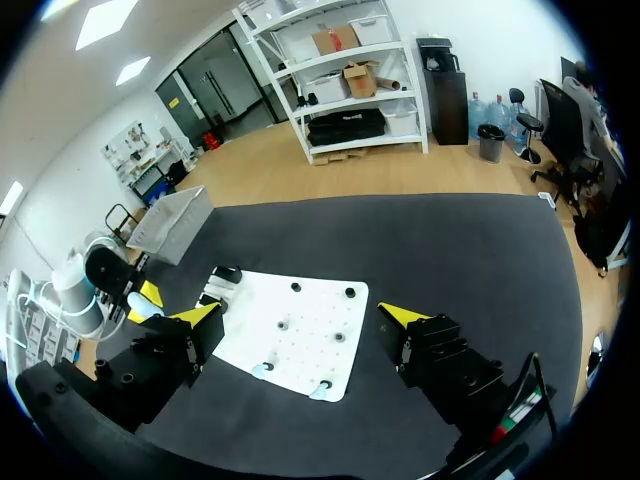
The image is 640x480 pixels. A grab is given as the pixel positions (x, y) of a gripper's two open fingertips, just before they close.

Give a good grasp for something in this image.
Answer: [[311, 385], [340, 394]]

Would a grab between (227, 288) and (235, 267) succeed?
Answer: Yes

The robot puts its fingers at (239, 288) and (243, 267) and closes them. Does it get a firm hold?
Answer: Yes

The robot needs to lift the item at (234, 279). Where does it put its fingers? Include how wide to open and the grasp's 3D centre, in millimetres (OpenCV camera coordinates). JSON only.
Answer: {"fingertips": [[221, 288], [241, 267]], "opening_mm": 53, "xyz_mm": [-136, 80, 358]}

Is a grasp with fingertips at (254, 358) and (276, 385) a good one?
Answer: Yes

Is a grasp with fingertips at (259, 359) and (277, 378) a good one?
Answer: Yes

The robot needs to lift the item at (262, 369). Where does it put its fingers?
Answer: [[258, 362], [274, 379]]

